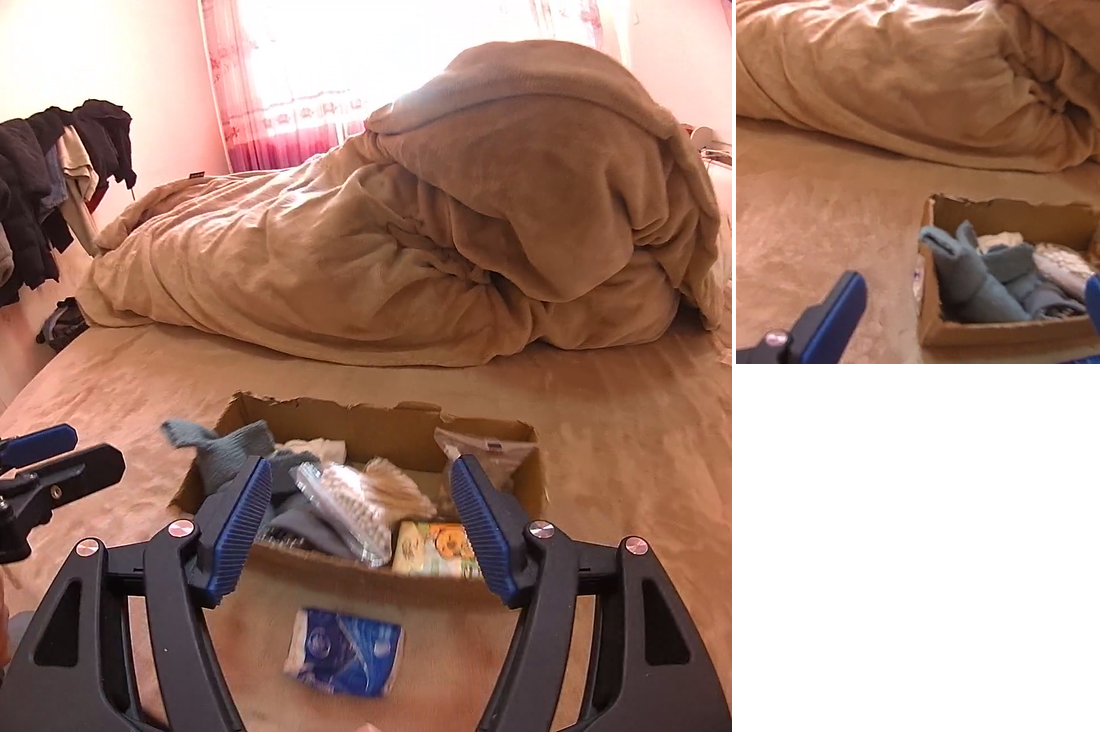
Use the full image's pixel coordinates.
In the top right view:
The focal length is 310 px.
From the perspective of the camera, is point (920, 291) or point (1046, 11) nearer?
point (920, 291)

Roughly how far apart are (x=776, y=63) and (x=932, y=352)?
0.42 meters

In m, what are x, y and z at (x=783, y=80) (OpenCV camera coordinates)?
(-0.202, -0.147, 0.400)

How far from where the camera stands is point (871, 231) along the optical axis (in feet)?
1.05

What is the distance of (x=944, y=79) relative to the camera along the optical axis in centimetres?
36.7

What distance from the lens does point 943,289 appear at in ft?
0.71

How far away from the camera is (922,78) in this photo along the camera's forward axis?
0.38 meters

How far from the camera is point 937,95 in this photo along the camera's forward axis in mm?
378

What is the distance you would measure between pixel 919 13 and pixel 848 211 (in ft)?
0.95

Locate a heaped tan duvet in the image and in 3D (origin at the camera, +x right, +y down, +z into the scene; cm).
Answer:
(951, 73), at (3.8, -13.6, 36.3)

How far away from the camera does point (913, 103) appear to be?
0.39m

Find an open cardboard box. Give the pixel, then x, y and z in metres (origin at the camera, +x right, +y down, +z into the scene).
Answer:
(1025, 333), at (0.080, 0.119, 0.206)

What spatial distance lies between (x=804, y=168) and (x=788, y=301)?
18.9 cm

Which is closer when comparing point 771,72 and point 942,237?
point 942,237

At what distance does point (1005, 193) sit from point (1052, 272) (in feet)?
0.60

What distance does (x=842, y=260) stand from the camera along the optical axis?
28.8 centimetres

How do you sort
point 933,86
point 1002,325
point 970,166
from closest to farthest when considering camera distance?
point 1002,325
point 933,86
point 970,166

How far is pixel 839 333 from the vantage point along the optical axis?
9.2 centimetres

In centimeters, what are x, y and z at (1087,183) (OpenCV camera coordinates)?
(27.2, 0.0, 44.1)
